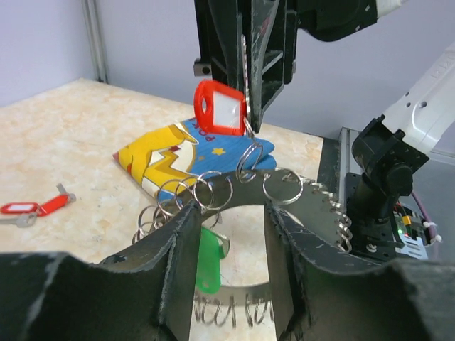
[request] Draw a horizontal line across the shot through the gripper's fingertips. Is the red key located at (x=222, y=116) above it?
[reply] Yes.
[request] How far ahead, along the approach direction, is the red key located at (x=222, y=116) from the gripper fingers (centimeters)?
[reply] 1.2 cm.
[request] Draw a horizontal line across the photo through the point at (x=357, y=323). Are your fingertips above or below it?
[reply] Above.
